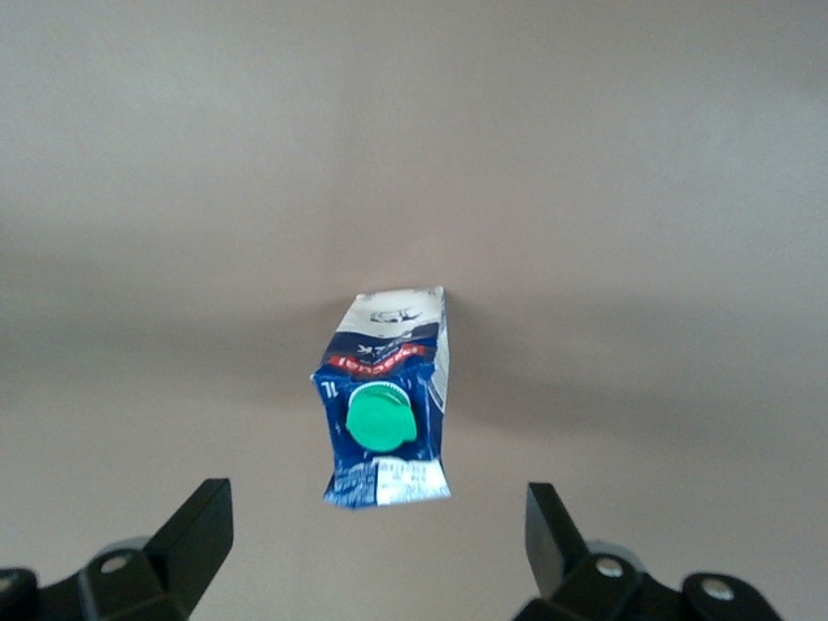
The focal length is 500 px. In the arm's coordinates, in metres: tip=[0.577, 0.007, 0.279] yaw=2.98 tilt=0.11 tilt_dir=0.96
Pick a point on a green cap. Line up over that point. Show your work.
Green cap: at (381, 423)
Where the gripper would land: (401, 401)
Gap right in the image ≈ -0.010 m
Gap up in the image ≈ -0.012 m
Image right, in the arm's axes = (cos(yaw), sin(yaw)) = (cos(2.98), sin(2.98)) = (-0.987, 0.161)
Image up, in the arm's axes = (-sin(yaw), cos(yaw)) = (-0.161, -0.987)
Move = gap right × image right + gap up × image up = -0.010 × (-0.987, 0.161) + (-0.012) × (-0.161, -0.987) = (0.012, 0.010) m
Goal = tip + move = (0.577, 0.007) + (0.012, 0.010) = (0.589, 0.017) m
Length of the move = √(0.012² + 0.010²) = 0.016 m
Lined up to begin with (within 0.02 m)? 0.016 < 0.02, so yes
